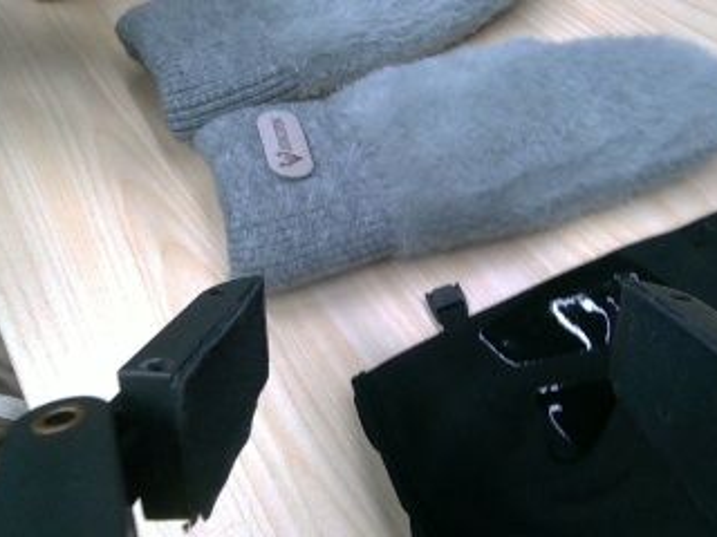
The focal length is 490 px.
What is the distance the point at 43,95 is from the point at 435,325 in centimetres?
23.9

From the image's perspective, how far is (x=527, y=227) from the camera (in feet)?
0.620

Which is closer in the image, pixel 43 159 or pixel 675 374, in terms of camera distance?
pixel 675 374

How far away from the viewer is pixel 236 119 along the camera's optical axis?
0.195m

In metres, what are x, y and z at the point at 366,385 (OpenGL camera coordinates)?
(0.003, -0.039, -0.162)

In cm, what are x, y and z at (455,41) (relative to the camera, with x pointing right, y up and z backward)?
(5.2, 12.1, -25.4)

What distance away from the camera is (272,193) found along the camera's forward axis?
17.3cm

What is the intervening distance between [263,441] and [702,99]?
21.1 centimetres

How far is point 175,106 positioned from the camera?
21.3 cm

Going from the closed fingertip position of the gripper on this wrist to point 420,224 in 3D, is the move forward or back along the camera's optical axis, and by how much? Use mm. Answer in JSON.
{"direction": "forward", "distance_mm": 66}

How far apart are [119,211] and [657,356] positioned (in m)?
0.216

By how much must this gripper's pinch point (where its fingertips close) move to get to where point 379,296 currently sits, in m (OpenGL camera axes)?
(-0.008, -0.004, -0.079)

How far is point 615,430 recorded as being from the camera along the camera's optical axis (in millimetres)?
145

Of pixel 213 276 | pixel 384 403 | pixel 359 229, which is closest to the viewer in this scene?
pixel 384 403

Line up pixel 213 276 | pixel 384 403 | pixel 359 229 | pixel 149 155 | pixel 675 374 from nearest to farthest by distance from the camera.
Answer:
pixel 675 374 < pixel 384 403 < pixel 359 229 < pixel 213 276 < pixel 149 155

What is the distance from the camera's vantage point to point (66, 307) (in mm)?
201

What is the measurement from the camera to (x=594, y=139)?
7.15 inches

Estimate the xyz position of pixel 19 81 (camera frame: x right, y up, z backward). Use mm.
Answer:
(-181, 100, -272)

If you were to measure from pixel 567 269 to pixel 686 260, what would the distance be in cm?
4.1

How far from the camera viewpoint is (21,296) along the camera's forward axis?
206mm

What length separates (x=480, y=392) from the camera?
156mm

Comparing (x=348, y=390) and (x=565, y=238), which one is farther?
(x=565, y=238)

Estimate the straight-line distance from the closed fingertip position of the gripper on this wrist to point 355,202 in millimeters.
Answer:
74

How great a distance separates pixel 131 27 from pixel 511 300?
8.40 inches

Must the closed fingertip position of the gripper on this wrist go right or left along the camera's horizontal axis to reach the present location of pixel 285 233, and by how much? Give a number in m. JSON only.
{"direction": "left", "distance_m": 0.041}

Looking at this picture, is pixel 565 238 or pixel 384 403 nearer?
pixel 384 403

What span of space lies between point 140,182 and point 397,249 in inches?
5.04
